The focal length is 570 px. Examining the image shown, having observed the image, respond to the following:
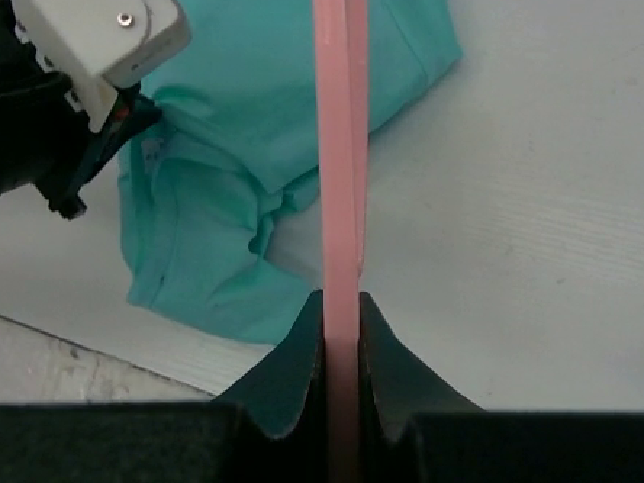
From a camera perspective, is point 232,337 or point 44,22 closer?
point 44,22

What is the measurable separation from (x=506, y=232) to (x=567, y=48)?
0.476ft

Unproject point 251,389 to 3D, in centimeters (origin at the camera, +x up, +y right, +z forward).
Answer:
(-2.2, -1.0, 8.6)

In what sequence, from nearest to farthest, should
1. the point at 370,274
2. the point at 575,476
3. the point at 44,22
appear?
the point at 575,476
the point at 44,22
the point at 370,274

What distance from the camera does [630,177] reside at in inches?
14.96

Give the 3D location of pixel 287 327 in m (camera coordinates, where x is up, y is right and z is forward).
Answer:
(-0.059, -0.023, 0.399)

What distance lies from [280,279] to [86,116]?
18.3 centimetres

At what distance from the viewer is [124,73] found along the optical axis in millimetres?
223

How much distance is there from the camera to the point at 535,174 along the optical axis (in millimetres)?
399

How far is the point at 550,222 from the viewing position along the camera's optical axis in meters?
0.391

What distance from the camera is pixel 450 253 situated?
409mm

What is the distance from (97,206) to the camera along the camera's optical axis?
504 mm

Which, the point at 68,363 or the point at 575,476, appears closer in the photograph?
the point at 575,476

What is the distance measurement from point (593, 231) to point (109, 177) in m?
0.395

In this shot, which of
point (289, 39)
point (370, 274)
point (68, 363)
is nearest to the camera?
point (289, 39)

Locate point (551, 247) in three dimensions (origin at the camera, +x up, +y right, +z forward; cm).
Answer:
(-0.4, 16.0, 38.9)

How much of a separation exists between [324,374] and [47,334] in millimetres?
462

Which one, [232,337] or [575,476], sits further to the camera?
[232,337]

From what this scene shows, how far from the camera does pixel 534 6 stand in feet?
1.371

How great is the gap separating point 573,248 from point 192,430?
15.50 inches

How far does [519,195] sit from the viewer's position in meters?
0.400

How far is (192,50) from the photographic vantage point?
39.2 cm

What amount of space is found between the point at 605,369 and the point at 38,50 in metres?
0.369
